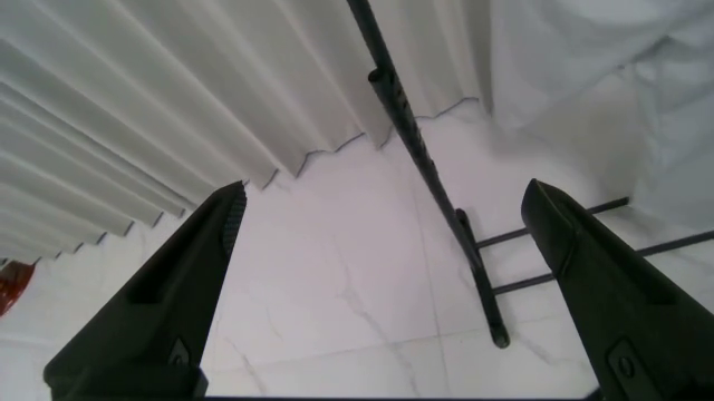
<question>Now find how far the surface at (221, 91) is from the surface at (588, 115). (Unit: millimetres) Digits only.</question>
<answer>1189</answer>
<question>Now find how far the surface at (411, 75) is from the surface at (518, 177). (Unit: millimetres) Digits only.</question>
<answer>494</answer>
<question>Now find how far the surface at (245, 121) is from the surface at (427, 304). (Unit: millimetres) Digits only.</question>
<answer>879</answer>
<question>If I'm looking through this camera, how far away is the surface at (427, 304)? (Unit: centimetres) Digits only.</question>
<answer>105.8</answer>
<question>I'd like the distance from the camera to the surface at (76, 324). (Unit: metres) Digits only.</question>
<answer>1.676</answer>
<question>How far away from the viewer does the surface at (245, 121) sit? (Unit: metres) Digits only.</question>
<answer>1.306</answer>
